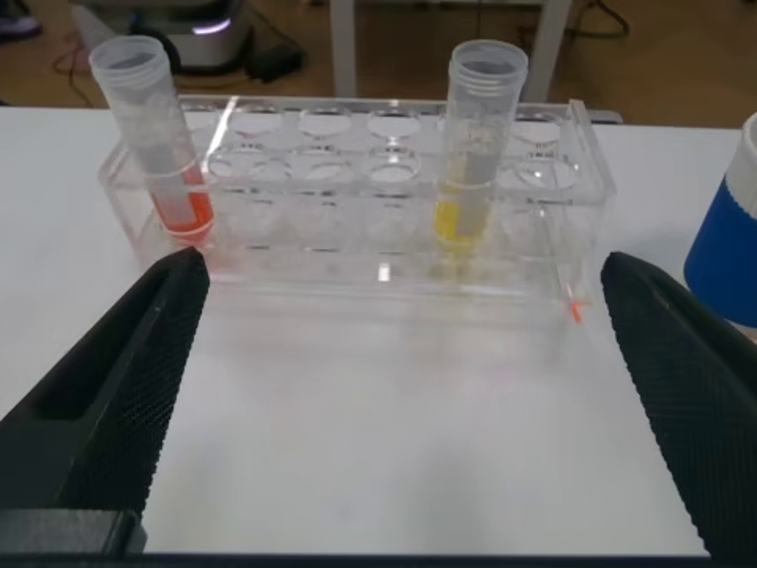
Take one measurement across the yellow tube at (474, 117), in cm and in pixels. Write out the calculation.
Physical span ≈ 9.7 cm
Edges: (441, 246), (495, 41)
Span in pixels = √((495 − 441)² + (246 − 41)²) = 212 px
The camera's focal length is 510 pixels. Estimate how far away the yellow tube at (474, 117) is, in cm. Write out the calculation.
Depth = focal length × physical span ÷ span in pixels = 510 × 9.7 ÷ 212 = 23.3 cm
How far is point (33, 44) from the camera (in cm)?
212.9
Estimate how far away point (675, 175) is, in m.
0.344
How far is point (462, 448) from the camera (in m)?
0.227
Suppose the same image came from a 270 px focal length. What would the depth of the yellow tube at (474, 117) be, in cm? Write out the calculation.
Depth = focal length × physical span ÷ span in pixels = 270 × 9.7 ÷ 212 = 12.4 cm
